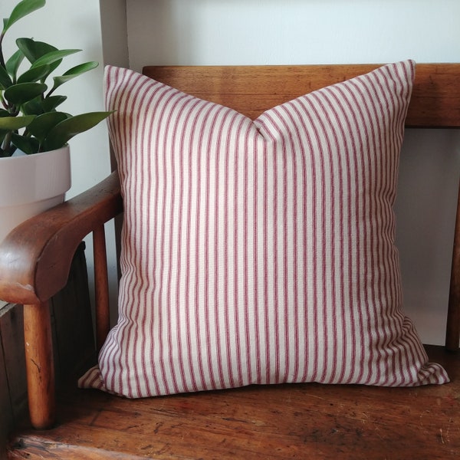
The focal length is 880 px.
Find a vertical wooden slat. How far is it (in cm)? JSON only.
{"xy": [100, 287], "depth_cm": 126.3}
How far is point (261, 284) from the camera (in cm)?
111.3
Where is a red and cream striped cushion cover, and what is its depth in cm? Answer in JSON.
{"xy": [261, 241], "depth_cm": 111.2}
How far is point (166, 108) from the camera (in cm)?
116.9
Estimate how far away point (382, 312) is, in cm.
116.3
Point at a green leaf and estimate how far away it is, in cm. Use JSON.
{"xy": [72, 129], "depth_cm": 115.2}
